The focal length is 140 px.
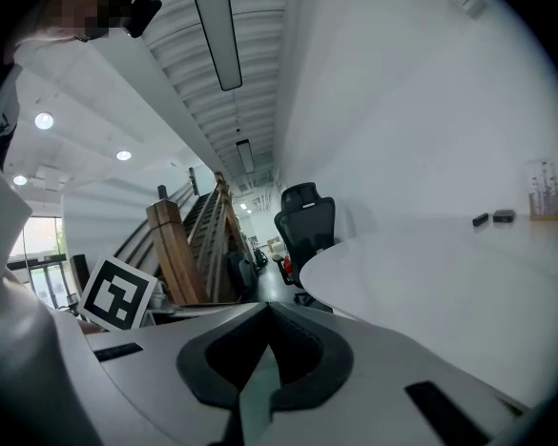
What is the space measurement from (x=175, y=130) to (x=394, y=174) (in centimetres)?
221.1

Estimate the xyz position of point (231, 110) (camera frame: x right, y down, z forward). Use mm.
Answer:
(-652, -1590, 1671)

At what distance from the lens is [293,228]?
3.552 feet

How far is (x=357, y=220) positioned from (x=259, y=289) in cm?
190.6

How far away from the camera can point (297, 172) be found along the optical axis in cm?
209.6

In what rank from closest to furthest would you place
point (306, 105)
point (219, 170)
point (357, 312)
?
point (357, 312) < point (306, 105) < point (219, 170)

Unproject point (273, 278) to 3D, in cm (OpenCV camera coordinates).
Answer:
(-10.4, 104.9, 258.5)

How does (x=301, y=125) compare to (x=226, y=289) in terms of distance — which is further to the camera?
(x=226, y=289)

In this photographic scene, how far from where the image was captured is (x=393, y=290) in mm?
211

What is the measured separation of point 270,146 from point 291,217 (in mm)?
2608

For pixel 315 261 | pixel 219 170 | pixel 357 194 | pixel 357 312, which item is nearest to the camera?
pixel 357 312

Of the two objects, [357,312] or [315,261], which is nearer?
[357,312]

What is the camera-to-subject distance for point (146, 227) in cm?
200.9

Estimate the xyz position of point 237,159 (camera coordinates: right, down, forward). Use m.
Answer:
(-0.943, -1.447, 3.053)

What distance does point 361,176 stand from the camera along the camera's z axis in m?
0.855

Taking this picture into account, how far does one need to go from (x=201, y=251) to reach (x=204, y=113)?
177.1cm

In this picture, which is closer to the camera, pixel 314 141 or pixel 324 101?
pixel 324 101

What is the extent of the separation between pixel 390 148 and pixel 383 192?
24.8 centimetres

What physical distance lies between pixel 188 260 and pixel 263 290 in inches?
65.74

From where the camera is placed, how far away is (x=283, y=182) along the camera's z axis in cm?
321.0

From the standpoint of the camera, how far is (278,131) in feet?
7.413

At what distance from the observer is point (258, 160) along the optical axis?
135.00 inches

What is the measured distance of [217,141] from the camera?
221.8 centimetres
